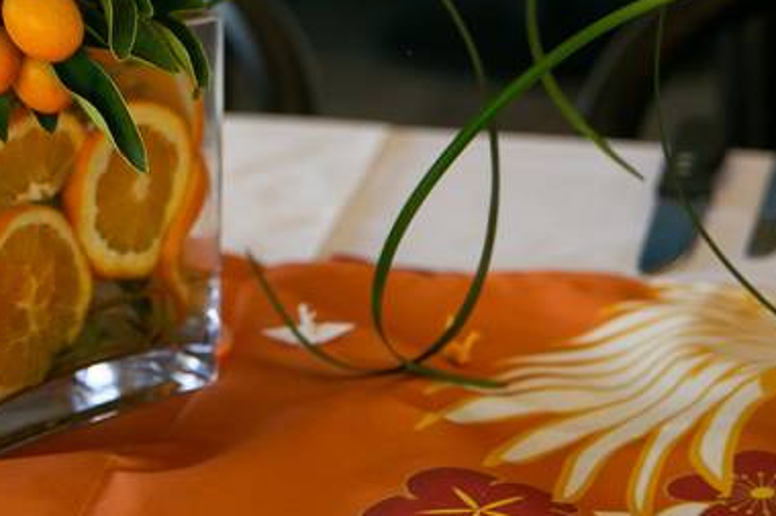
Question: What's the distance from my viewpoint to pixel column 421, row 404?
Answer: About 4.0 feet.

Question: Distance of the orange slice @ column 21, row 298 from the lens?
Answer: About 3.8 feet.

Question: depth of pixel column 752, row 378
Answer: About 4.1 feet.

